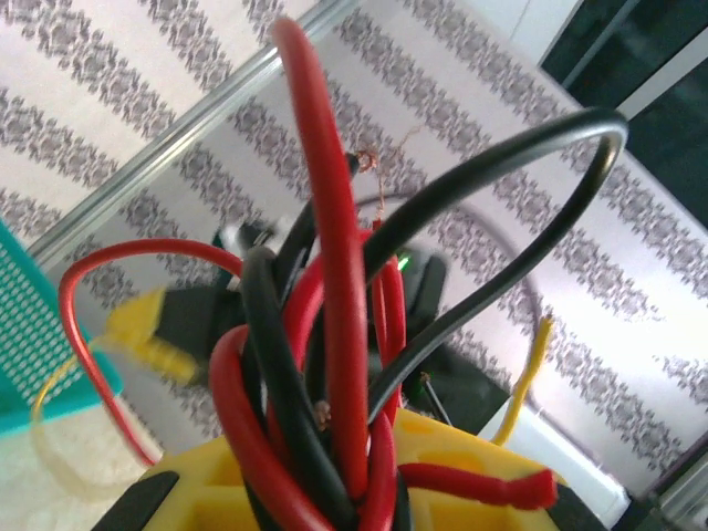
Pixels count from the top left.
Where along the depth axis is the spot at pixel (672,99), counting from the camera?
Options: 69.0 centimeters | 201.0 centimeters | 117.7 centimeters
201.0 centimeters
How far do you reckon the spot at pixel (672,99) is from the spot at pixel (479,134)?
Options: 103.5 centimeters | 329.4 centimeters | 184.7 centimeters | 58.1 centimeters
184.7 centimeters
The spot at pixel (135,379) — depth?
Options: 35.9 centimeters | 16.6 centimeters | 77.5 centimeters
77.5 centimeters
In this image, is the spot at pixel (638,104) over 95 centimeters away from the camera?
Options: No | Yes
Yes
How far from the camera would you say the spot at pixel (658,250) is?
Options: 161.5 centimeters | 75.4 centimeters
75.4 centimeters
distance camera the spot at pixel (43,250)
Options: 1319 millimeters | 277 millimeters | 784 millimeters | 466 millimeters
784 millimeters
